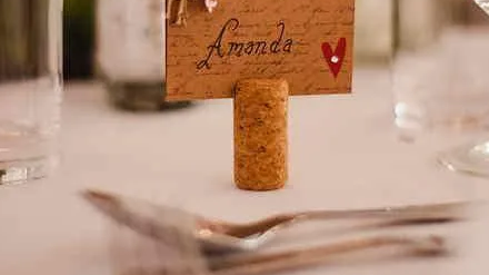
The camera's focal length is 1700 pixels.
please estimate depth for the kraft paper place card @ 267,36
Answer in millimeters. Answer in a sentence.

It's 720 millimetres away.

The glass votive holder @ 135,9 is how far from the camera? Answer in millimeters. Tell me briefly.

About 848 millimetres from the camera.

